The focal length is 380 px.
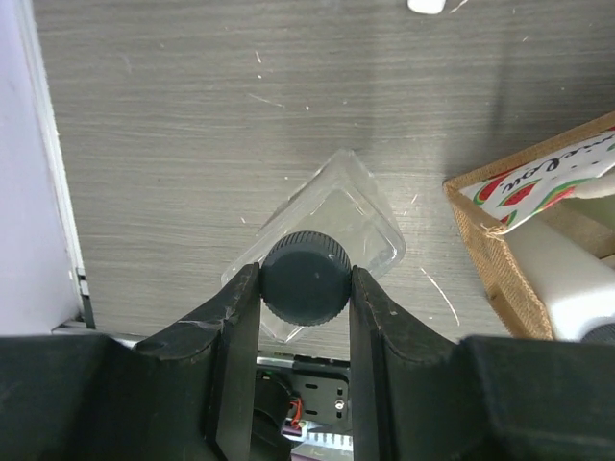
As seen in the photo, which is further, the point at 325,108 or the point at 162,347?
the point at 325,108

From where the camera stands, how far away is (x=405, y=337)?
8.1 centimetres

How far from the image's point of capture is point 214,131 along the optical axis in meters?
0.395

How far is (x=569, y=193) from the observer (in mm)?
210

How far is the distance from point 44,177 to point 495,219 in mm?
524

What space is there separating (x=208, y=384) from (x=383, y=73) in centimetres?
34.2

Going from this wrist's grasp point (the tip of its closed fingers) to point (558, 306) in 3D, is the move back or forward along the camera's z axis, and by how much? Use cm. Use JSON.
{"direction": "forward", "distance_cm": 7.3}

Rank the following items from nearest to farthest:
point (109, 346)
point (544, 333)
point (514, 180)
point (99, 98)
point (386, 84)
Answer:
point (109, 346) → point (544, 333) → point (514, 180) → point (386, 84) → point (99, 98)

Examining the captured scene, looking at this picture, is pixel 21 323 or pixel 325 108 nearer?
pixel 325 108

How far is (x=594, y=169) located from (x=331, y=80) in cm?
23.1

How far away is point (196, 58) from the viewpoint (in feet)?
1.229

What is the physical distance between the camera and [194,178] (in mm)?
415

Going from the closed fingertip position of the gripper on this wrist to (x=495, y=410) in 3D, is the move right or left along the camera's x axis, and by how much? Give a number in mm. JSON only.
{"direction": "right", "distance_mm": 22}

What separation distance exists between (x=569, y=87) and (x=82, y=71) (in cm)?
47.9

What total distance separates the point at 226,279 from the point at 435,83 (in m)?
0.302

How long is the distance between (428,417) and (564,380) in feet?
0.094

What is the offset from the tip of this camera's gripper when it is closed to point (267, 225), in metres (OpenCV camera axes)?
(-0.041, -0.025, 0.263)

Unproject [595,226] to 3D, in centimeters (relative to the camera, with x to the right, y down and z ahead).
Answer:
(26.8, -0.6, 34.7)

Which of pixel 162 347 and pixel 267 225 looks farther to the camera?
pixel 267 225

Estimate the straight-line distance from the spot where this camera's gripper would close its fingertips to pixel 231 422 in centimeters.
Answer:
7.0

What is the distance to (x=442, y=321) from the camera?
0.413m

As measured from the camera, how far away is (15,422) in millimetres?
30

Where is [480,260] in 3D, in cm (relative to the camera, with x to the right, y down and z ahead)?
(16.6, 2.7, 36.0)

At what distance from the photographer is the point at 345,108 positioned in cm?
36.3

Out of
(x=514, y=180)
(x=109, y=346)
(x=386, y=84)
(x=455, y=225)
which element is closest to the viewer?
(x=109, y=346)

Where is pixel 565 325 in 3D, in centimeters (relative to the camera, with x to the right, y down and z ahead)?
(15.4, 5.5, 22.3)

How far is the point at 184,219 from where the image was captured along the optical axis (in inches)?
17.07
